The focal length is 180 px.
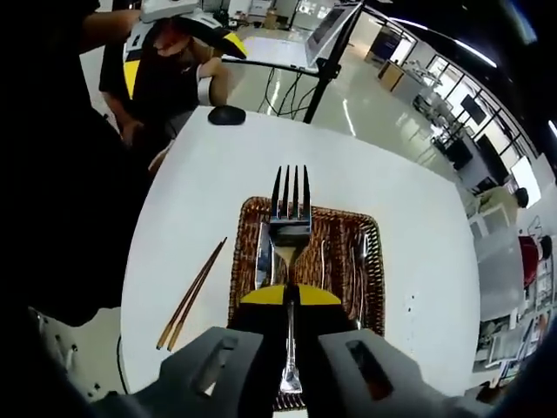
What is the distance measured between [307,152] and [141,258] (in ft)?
1.406

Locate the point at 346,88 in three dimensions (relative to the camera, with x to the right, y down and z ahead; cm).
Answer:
(109.6, -212.1, 280.1)

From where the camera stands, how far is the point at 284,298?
0.310 feet

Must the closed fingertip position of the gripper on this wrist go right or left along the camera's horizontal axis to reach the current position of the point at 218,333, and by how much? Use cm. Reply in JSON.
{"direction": "left", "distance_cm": 3.9}

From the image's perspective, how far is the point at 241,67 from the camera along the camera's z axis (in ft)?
7.516

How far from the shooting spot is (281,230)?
130 mm

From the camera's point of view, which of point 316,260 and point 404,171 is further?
point 404,171

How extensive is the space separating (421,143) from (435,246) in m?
3.380

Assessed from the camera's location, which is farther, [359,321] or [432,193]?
[432,193]

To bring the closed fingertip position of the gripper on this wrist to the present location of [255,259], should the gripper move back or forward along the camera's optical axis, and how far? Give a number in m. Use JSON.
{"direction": "forward", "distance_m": 0.159}

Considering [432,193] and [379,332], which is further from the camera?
[432,193]

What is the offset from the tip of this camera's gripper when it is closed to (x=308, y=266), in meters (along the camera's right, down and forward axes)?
(0.024, 0.054, 0.174)

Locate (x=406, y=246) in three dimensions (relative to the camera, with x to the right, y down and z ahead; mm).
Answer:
(298, 109, 384)

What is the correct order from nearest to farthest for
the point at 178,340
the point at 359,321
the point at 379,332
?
the point at 178,340 → the point at 379,332 → the point at 359,321

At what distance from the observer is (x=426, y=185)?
54.0cm

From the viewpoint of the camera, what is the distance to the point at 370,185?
0.446 m

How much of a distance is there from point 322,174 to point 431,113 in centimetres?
547.0

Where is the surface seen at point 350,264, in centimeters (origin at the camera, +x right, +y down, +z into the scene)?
(11.8, 11.6, 31.9)

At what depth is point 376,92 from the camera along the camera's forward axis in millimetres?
3186

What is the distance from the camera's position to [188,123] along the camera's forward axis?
0.398m

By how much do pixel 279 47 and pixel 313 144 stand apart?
0.392 meters

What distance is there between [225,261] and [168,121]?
2.419ft

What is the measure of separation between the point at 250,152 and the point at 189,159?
13.9cm

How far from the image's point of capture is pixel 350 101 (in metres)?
2.552

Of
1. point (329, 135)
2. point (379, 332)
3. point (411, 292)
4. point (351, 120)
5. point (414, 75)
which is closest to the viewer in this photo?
point (379, 332)

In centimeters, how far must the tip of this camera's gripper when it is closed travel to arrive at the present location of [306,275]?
17.9

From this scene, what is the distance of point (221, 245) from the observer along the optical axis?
28.9 cm
